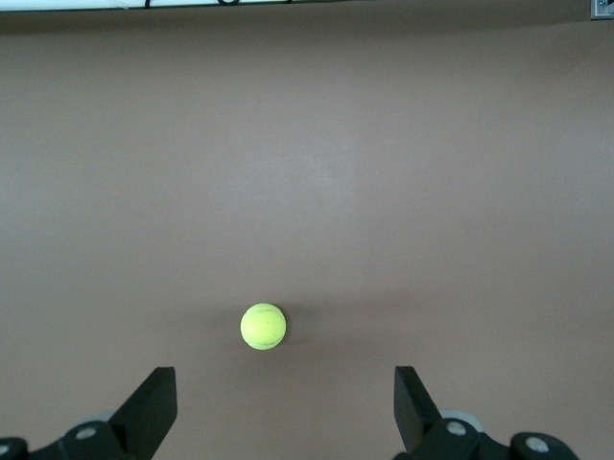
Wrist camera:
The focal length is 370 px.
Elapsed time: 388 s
Query: What is the direct line distance between the ball near (264, 326) and the surface at (563, 266) (millimeters)? Roughly is fine.
Result: ~457 mm
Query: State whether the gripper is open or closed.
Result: The gripper is open.
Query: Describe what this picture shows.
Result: A small round object rests on a plain surface, with two dark gripper fingers reaching in from the bottom corners.
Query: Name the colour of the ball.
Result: The ball is yellow-green.
Query: From the camera, how far is the ball near (264, 326) (millimeters)? Roughly is fine.
Result: ~515 mm
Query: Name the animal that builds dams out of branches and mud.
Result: The beaver
Query: What's the range from the camera to the surface at (320, 114) (millimeters)? Roughly is fine.
Result: ~547 mm
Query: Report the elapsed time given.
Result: The elapsed time is 388 s.
